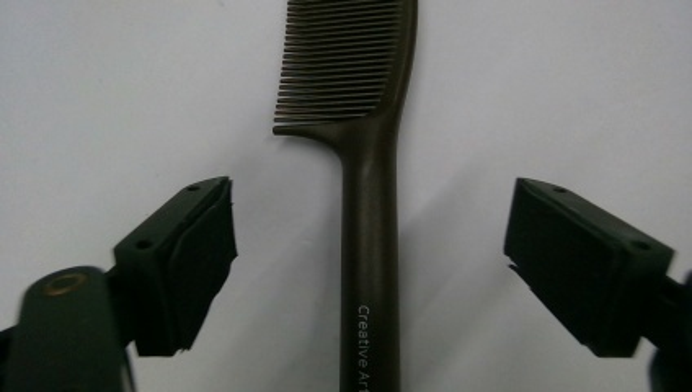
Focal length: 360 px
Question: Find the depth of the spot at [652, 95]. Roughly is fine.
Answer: 13 centimetres

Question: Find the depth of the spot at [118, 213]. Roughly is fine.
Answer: 13 centimetres

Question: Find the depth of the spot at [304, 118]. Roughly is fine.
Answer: 13 centimetres

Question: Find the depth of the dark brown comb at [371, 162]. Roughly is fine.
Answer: 12 centimetres

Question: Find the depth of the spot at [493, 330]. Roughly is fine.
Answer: 12 centimetres

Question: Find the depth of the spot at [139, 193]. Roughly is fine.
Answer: 14 centimetres

